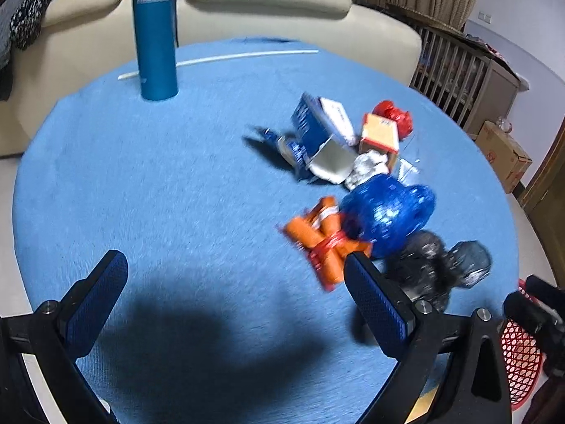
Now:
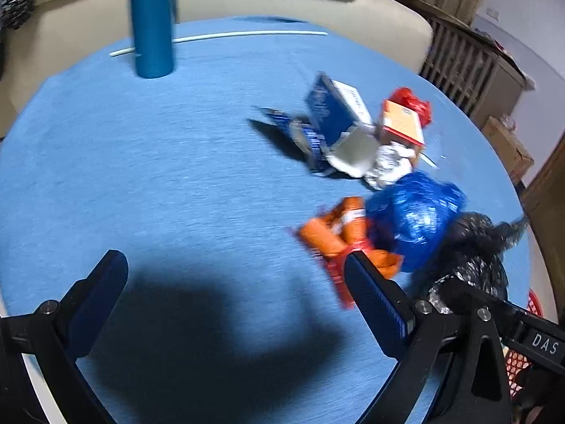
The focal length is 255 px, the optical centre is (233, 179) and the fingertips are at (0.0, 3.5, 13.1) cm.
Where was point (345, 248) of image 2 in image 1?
[323, 240]
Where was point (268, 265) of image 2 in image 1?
[257, 257]
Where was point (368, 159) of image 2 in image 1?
[349, 167]
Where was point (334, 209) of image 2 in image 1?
[314, 208]
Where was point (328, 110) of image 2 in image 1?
[308, 125]
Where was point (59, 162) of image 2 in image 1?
[76, 177]
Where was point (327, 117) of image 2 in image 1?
[307, 131]
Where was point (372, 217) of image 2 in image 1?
[344, 213]
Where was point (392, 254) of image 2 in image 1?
[363, 243]
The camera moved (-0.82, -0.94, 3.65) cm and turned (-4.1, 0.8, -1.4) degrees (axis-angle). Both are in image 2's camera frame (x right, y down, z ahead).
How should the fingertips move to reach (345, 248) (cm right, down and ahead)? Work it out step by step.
Match in image 1: (323, 240)
Lens distortion: too large to triangulate
Estimated depth ≈ 15.1 cm
Right of the camera ≈ 7.3 cm
Down from the camera ≈ 4.5 cm
Offset = (right, down, depth) - fingertips = (7.3, 4.5, 15.1) - (0.0, 3.5, 13.1) = (7.3, 1.0, 2.0) cm
Would the fingertips close on that exact spot? no
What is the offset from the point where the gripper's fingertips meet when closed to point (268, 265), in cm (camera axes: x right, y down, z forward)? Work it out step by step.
Match in image 1: (257, 257)
Lens distortion: small
Without the rotation = (257, 257) rotated by (4.1, -0.8, 1.4) degrees = (251, 238)
Disparity in y = 238 - 265 = -27 px
Pixels from centre = 238 - 179 = 59 px
Depth = (focal length × move down - pixels from centre × move ahead) / disparity = (255 × (-0.94) - 59 × 3.65) / (-27) = (-239.7 - 215.35) / (-27) = -455.05 / (-27) = 16.9 cm
Right of the camera ≈ 2.4 cm
Down from the camera ≈ 6.0 cm
Offset = (right, down, depth) - fingertips = (2.4, 6.0, 16.9) - (0.0, 3.5, 13.1) = (2.4, 2.5, 3.8) cm
Would the fingertips close on that exact spot? no
